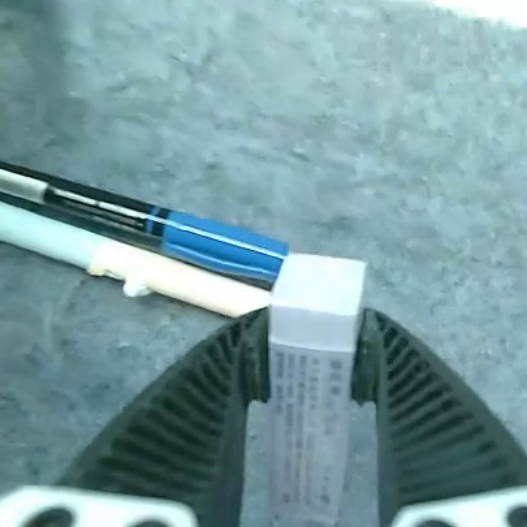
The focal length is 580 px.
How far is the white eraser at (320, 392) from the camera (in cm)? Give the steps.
Real size ≈ 1.6 cm
Opposite edges: (271, 387), (350, 395)
Size in pixels = √((350 - 271)² + (395 - 387)²) = 79 px
Distance from the camera = focal length × real size / size in pixels = 580 × 1.6 / 79 = 11.7 cm
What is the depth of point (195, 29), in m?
0.19
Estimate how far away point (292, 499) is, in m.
0.13
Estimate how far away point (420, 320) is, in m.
0.20
